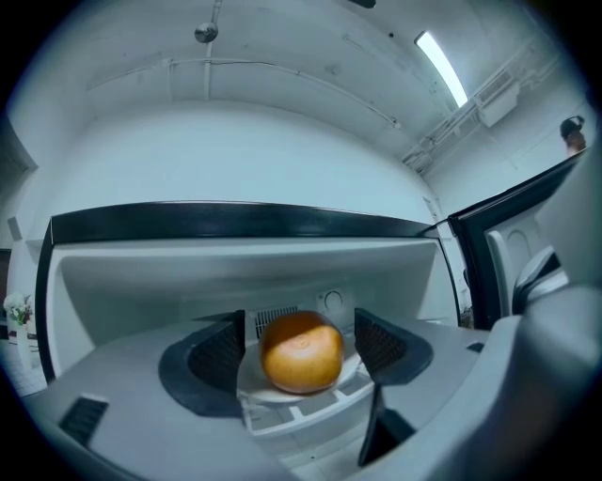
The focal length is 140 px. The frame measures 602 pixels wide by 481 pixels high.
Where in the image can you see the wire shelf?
(281, 417)

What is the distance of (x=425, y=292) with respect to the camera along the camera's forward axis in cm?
17.1

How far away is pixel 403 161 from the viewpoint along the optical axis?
2.157 meters

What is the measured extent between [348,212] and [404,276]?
0.657ft

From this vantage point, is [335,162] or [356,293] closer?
[356,293]

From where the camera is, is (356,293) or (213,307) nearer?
(213,307)

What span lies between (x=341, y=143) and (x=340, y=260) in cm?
187.7

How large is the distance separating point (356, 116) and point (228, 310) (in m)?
2.407

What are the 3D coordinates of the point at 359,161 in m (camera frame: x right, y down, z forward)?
(0.672, -0.917, 1.443)

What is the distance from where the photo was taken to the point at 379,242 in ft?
0.316

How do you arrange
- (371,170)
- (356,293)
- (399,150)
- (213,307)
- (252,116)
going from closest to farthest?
(213,307) < (356,293) < (252,116) < (371,170) < (399,150)

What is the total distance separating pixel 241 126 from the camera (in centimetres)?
102.2

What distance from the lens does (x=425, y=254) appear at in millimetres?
166

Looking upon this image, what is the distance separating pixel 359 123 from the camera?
5.259 ft

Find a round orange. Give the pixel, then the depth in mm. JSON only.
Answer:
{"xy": [302, 353], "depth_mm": 62}

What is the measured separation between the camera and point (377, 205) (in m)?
1.220

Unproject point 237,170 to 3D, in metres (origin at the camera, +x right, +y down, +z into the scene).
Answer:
(-0.425, -0.467, 0.843)

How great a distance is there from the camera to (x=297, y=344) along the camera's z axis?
0.066m

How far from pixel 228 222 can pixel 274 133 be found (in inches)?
57.18
